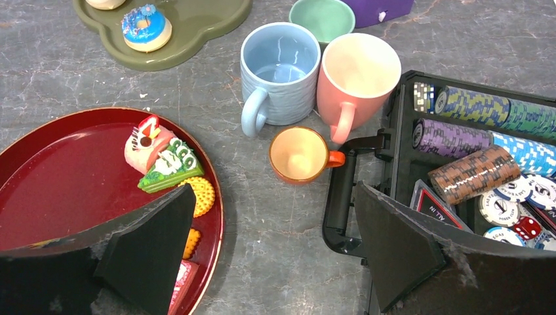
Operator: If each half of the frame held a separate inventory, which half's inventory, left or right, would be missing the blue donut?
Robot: right
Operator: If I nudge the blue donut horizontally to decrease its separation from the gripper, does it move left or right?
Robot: right
